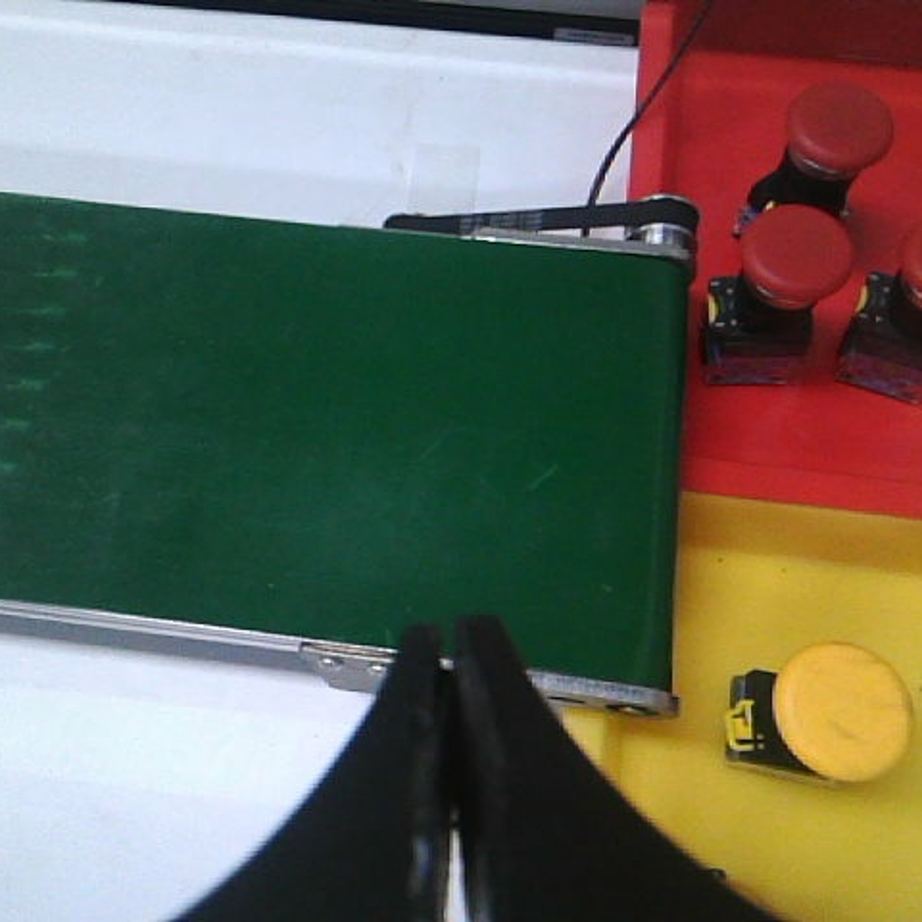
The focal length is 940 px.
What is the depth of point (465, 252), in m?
0.33
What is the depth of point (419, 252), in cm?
33.4
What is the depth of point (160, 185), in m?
0.44
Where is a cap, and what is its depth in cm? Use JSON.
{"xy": [840, 700], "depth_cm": 26.6}
